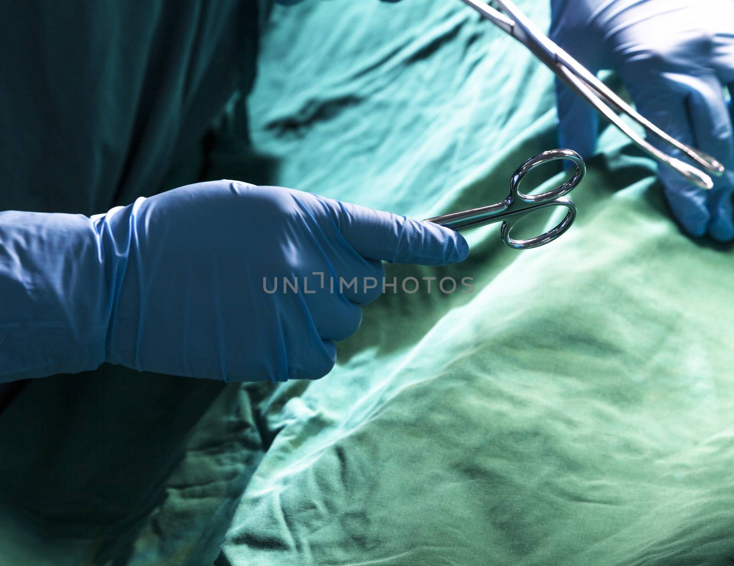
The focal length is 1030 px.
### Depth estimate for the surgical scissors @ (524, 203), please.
About 51.4 cm

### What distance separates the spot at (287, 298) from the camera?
About 53.0 cm

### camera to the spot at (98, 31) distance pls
About 58.2 cm

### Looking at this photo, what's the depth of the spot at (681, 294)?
About 58.9 cm

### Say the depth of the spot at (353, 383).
About 59.4 cm

